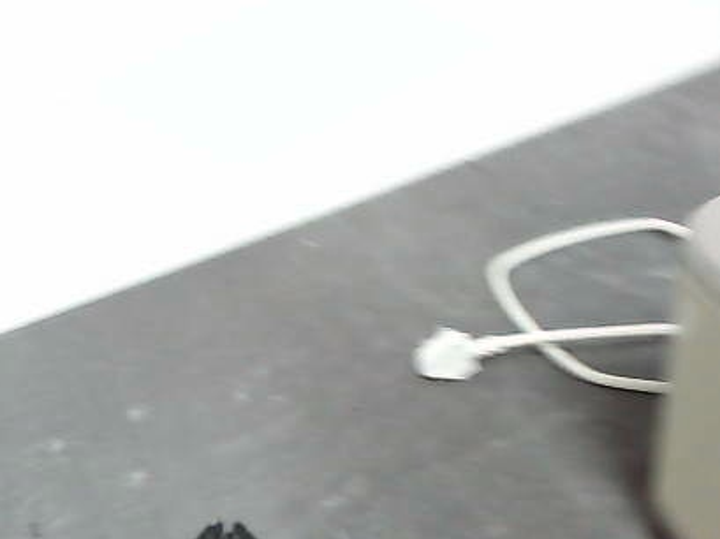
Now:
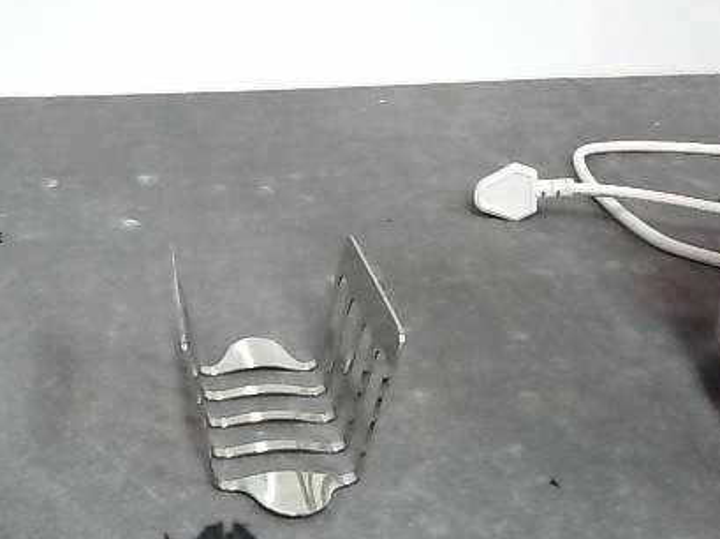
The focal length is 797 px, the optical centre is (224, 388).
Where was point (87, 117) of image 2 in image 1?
[60, 344]
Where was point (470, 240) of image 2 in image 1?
[429, 416]
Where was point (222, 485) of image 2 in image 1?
out of view
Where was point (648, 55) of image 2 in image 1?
[536, 117]
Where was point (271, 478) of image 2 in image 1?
out of view
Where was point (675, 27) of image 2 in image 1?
[553, 86]
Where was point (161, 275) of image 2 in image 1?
out of view
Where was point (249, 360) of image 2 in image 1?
out of view
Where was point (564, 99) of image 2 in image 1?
[472, 194]
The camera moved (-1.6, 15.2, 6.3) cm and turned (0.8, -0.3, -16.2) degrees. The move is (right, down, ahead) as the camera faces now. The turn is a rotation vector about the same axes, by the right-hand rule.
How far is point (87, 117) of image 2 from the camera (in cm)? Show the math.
In image 1: (60, 344)
Lens distortion: small
Without the rotation = (60, 344) rotated by (-0.8, 0.3, 16.2) degrees = (82, 312)
Shift in y = 312 - 117 = 195 px
Pixels from centre = 312 - 388 = -76 px
Depth = (focal length * move down - pixels from centre * move ahead) / shift = (797 * 15.2 - (-76) * 6.3) / 195 = (12114.4 - (-478.8)) / 195 = 12593.2 / 195 = 64.6 cm
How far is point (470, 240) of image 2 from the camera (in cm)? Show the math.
In image 1: (429, 416)
Lens distortion: small
Without the rotation = (429, 416) rotated by (-0.8, 0.3, 16.2) degrees = (416, 484)
Shift in y = 484 - 240 = 244 px
Pixels from centre = 484 - 388 = 96 px
Depth = (focal length * move down - pixels from centre * move ahead) / shift = (797 * 15.2 - 96 * 6.3) / 244 = (12114.4 - 604.8) / 244 = 11509.6 / 244 = 47.2 cm
